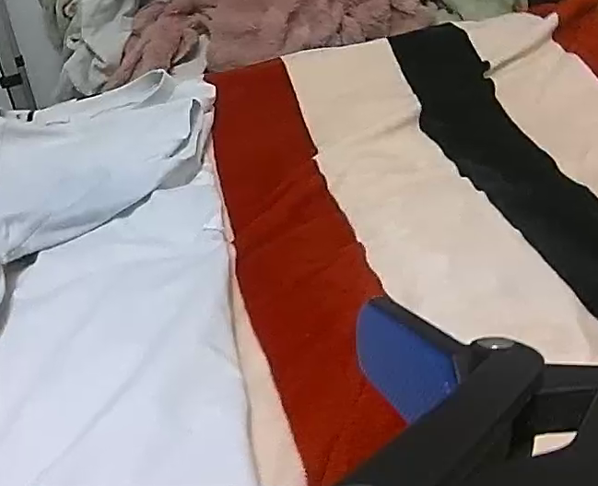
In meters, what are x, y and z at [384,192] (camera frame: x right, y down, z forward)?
(0.065, -0.037, 0.514)

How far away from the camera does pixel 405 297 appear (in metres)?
0.408

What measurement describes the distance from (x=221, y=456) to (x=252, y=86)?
476mm

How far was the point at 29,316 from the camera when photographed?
387mm

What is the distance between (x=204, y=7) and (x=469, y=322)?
40.08 inches

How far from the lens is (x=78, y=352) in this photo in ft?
1.156

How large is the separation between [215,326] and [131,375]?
55 mm

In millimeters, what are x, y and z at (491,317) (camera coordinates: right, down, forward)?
(110, 44, 380)

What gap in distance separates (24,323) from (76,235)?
9.9 centimetres

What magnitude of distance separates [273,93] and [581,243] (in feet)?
1.199

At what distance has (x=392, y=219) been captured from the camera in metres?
0.483

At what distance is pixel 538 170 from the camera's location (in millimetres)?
513

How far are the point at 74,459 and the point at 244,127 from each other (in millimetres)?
396

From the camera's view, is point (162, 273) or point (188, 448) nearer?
point (188, 448)

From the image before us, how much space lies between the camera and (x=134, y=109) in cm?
63.6

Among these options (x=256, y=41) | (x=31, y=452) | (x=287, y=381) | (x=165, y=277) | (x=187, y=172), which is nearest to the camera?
(x=31, y=452)

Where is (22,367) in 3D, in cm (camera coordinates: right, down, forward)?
(-14.7, 7.1, 34.7)

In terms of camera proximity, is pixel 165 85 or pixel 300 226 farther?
pixel 165 85

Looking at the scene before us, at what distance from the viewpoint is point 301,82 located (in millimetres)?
685

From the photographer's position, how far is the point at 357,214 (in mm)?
488

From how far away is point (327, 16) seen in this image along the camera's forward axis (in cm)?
116.9

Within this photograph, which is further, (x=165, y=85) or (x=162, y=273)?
(x=165, y=85)

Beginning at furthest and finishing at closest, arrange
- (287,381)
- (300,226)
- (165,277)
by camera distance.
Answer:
(300,226), (165,277), (287,381)
